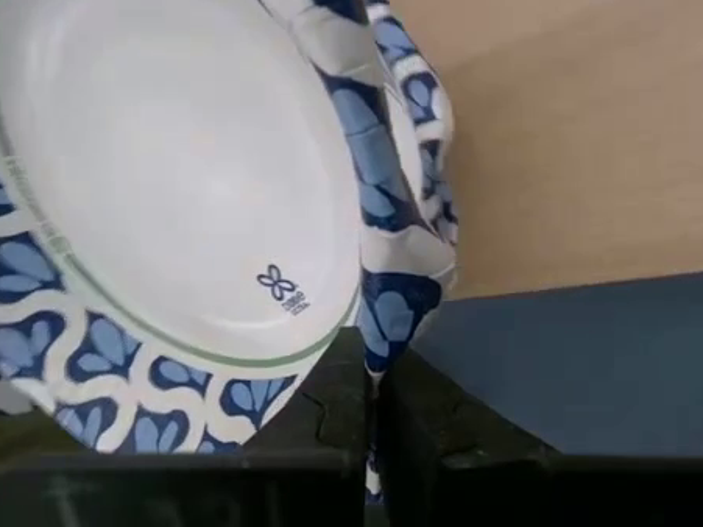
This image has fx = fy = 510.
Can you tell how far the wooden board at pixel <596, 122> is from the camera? 8.0 inches
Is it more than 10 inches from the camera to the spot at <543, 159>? no
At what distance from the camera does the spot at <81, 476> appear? 1.3 inches
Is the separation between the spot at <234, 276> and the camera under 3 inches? no
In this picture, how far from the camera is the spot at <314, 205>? 5.3 inches
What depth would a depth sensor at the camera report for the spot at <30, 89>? 5.8 inches
